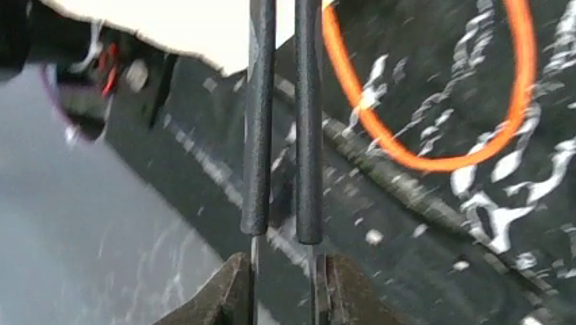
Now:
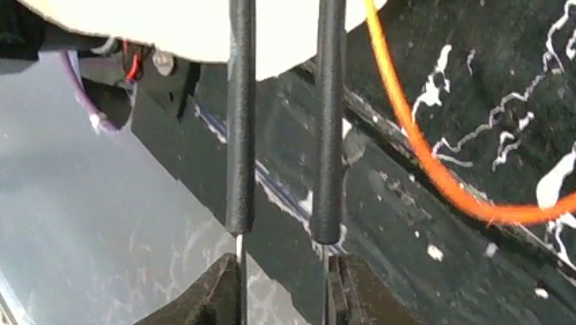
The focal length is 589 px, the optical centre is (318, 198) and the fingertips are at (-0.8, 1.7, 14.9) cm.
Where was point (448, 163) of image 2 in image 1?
[386, 155]
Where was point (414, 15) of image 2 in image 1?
[356, 30]
